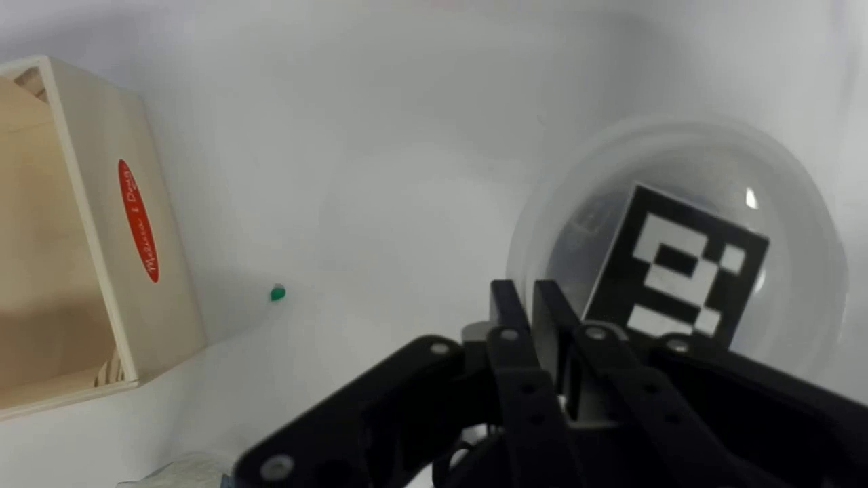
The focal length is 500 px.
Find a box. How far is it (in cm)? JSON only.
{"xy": [89, 353], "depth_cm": 25.6}
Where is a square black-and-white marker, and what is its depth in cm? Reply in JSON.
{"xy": [688, 297], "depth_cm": 18.6}
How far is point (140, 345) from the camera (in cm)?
20.5
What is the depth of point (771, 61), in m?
0.255
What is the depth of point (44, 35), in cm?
24.7
